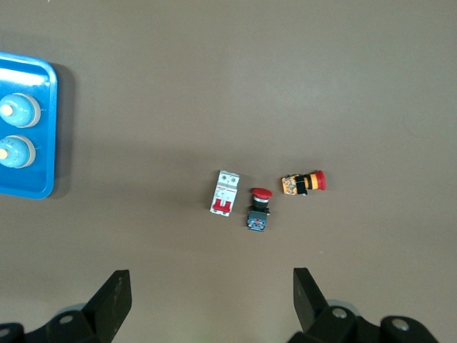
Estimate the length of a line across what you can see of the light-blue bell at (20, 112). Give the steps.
True size: about 6.3 cm
Endpoints: (20, 93), (20, 127)
Size in pixels = 127 - 93 = 34 px
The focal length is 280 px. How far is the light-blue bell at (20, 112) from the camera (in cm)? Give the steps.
Distance from the camera = focal length * true size / size in pixels = 280 * 6.3 / 34 = 51.9 cm
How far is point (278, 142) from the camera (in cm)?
52.3
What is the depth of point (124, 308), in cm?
14.1
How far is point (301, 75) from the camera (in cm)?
49.8
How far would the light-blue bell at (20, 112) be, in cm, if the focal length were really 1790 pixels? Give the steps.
Distance from the camera = focal length * true size / size in pixels = 1790 * 6.3 / 34 = 331.7 cm
